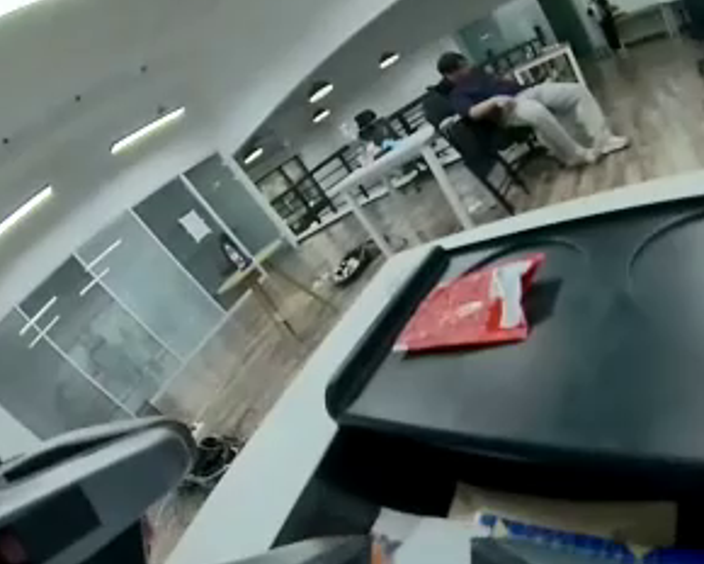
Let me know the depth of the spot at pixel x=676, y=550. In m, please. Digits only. 0.069
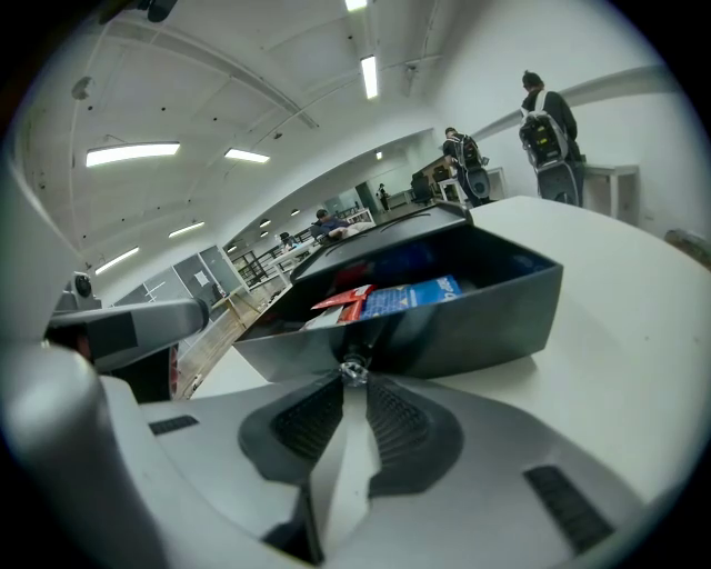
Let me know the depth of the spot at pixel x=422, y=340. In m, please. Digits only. 0.100
